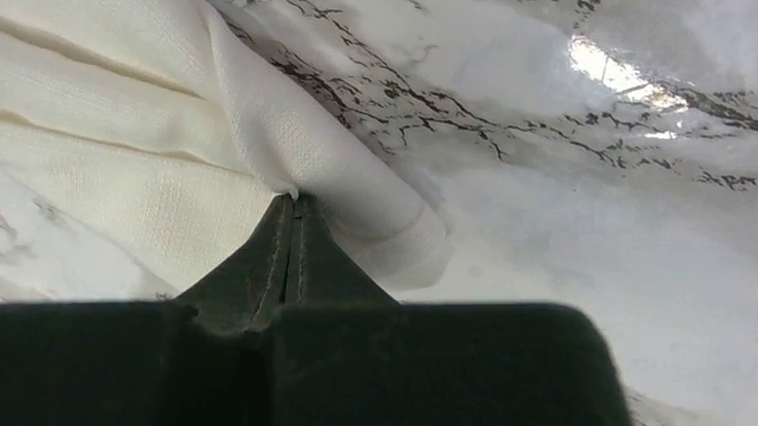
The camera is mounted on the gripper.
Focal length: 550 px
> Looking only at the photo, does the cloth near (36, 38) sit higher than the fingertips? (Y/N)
Y
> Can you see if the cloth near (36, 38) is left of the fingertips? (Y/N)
Y
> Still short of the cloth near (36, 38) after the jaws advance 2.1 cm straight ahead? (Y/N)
Y
